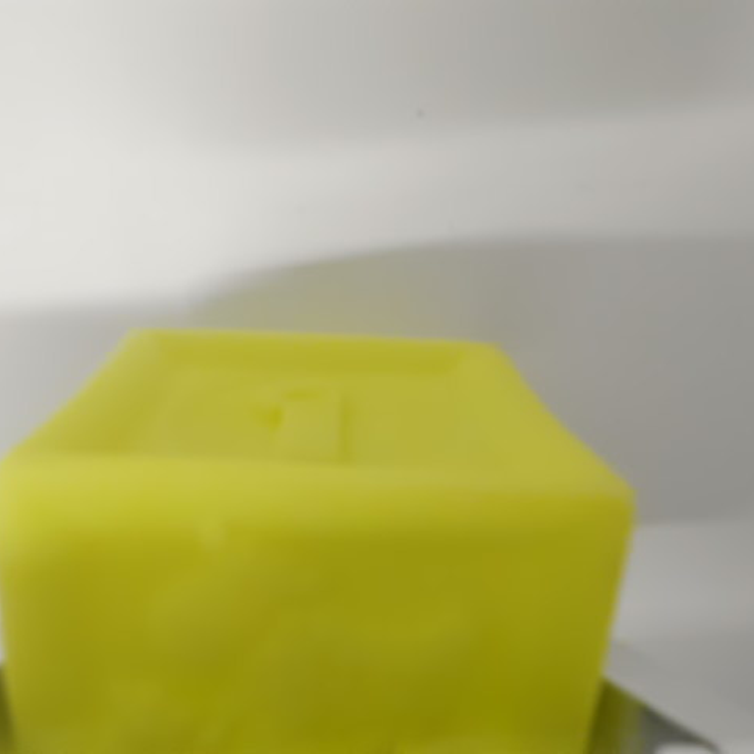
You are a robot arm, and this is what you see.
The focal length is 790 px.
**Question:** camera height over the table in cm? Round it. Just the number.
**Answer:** 15

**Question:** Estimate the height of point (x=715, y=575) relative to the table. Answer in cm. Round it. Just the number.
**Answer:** 0

